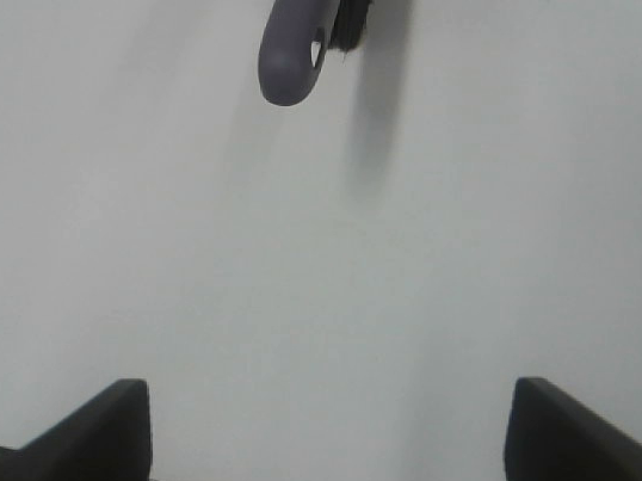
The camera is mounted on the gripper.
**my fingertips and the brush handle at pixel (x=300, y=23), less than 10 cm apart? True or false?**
false

